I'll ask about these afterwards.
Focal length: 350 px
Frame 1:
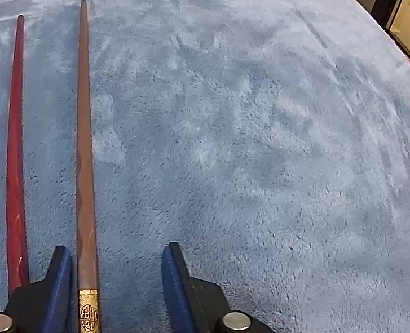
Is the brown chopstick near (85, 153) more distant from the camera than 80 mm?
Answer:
Yes
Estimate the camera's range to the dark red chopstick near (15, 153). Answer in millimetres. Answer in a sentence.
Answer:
From the lens, the dark red chopstick near (15, 153) is about 138 mm away.
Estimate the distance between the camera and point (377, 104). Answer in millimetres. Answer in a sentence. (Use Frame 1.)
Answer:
The photo places point (377, 104) at a depth of 202 mm.
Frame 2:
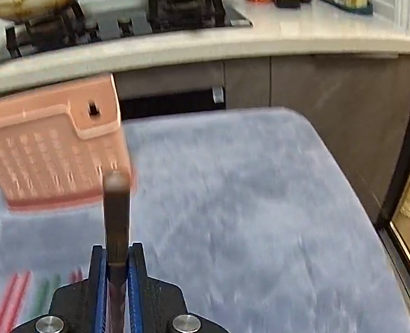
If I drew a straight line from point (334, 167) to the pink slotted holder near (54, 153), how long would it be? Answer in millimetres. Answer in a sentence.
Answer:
The Euclidean distance from point (334, 167) to the pink slotted holder near (54, 153) measures 377 mm.
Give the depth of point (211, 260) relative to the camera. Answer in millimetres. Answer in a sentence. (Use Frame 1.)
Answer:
Point (211, 260) sits 126 mm from the camera.
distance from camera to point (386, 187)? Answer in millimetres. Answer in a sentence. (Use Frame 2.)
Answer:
Point (386, 187) lies at roughly 1183 mm from the camera.
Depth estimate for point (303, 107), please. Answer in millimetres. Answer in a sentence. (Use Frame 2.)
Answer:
From the lens, point (303, 107) is about 925 mm away.
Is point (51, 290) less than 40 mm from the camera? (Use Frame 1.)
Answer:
No
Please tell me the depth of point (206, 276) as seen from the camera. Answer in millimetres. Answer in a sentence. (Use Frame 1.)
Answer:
Relative to the camera, point (206, 276) sits at a depth of 123 mm.
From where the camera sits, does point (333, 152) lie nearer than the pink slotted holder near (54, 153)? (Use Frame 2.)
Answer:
No
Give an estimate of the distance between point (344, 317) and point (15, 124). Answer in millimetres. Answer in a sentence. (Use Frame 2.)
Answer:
The vector from point (344, 317) to point (15, 124) has a length of 407 mm.
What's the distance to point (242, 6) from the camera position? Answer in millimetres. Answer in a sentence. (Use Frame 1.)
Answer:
Relative to the camera, point (242, 6) sits at a depth of 247 mm.
